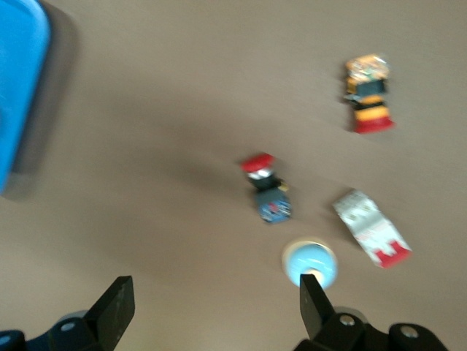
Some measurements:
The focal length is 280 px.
Sideways and up-down adjustment to point the claw at the blue tray located at 25,27? Answer in a sentence. 23.6cm to the left and 21.5cm up should do it.
Report the distance the blue tray located at 25,27 lies ahead of the fingertips along the gripper's heading. Tell me briefly. 19.7cm or so.
